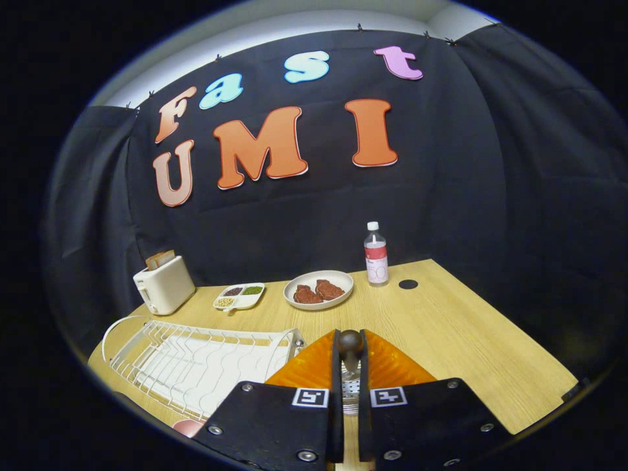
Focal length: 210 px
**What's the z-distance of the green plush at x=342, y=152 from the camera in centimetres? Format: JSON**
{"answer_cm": null}

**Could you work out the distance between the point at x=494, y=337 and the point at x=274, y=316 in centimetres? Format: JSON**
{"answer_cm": 47.5}

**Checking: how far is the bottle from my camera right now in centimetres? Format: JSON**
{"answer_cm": 52.5}

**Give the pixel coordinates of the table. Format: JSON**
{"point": [487, 353]}

